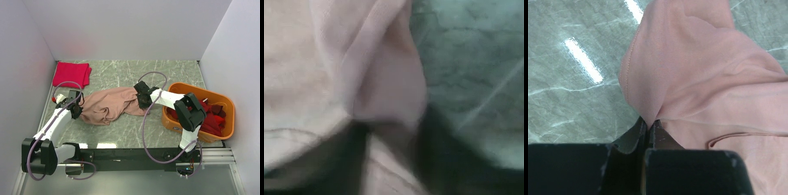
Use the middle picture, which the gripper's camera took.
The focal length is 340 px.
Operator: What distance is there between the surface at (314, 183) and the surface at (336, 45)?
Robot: ~6.1 centimetres
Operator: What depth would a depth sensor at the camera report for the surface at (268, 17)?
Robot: ~13.2 centimetres
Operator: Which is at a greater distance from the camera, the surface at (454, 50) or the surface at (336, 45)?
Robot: the surface at (454, 50)
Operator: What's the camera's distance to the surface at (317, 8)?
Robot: ~11.6 centimetres
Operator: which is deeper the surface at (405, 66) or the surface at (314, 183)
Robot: the surface at (405, 66)
